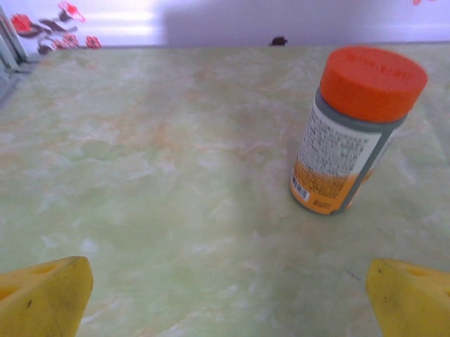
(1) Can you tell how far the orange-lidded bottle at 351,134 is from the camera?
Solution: 152 millimeters.
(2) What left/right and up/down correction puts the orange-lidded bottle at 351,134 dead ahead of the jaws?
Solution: Right 68 millimeters; up 15 millimeters.
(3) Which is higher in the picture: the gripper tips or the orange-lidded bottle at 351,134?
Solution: The orange-lidded bottle at 351,134.
